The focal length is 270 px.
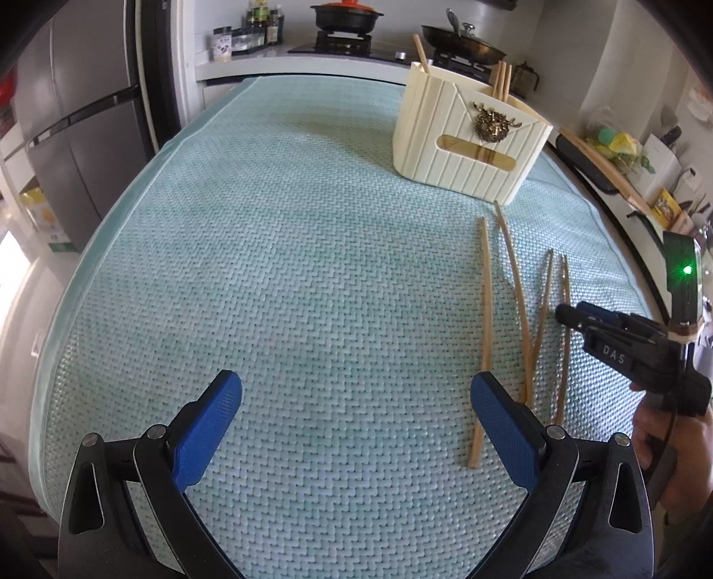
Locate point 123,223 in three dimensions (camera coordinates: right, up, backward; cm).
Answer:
(-23.9, 7.4, -20.3)

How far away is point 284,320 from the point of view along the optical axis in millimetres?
176

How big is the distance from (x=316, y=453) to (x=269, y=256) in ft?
0.473

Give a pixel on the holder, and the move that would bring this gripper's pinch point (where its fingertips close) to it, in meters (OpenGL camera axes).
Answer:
(468, 133), offset (0.116, 0.198, -0.097)

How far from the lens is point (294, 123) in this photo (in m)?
0.348

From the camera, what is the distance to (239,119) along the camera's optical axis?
350 millimetres

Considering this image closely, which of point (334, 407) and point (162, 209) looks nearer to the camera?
point (334, 407)

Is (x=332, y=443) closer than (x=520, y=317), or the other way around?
(x=332, y=443)

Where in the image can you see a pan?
[464, 42]

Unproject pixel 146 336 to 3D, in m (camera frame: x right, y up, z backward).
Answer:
(-0.144, -0.029, -0.151)

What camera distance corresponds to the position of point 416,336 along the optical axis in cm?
18.2

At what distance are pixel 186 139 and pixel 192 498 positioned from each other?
42.4 centimetres

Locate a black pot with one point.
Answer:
(345, 18)

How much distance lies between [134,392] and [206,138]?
34.5cm

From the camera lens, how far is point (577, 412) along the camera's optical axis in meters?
0.158

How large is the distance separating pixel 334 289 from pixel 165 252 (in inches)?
5.87

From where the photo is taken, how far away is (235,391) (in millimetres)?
105

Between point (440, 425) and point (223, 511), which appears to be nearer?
point (223, 511)

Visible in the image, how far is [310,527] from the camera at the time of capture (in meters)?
0.105

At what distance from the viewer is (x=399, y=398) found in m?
0.156

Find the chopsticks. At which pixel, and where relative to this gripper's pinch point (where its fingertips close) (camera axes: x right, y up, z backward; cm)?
(488,311), offset (10.6, 2.2, -6.8)

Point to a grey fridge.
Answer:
(75, 116)
